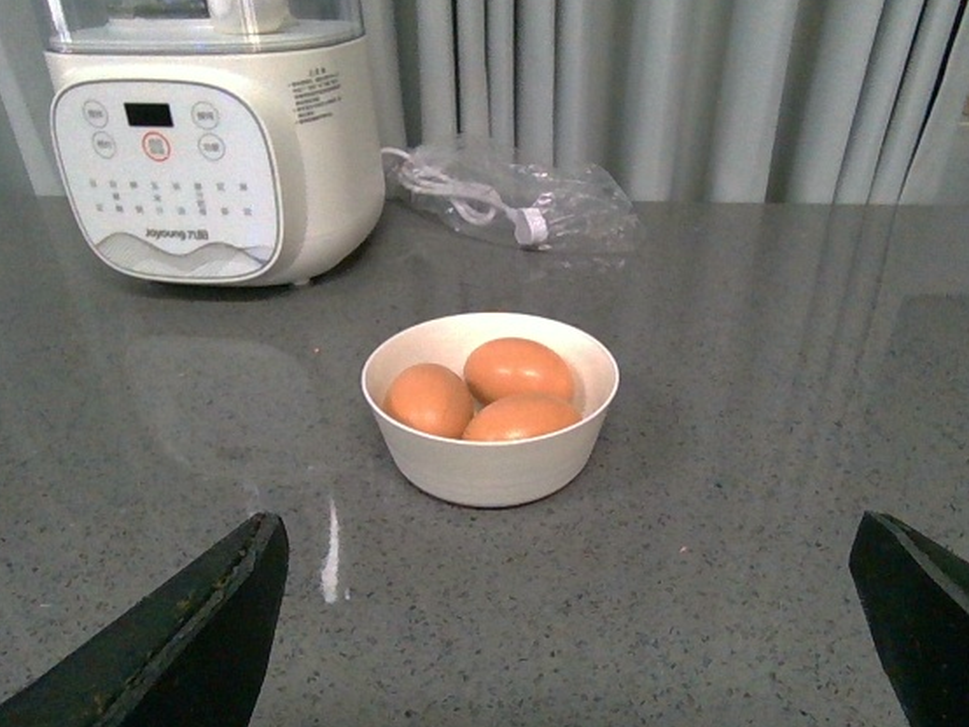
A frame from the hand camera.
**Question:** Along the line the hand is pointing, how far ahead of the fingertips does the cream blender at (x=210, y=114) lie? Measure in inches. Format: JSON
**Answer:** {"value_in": 15}

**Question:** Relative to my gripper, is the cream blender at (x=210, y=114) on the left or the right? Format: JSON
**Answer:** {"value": "left"}

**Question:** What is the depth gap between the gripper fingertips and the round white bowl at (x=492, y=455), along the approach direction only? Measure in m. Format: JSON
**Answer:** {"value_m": 0.15}

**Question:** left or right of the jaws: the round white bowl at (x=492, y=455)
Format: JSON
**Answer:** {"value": "left"}

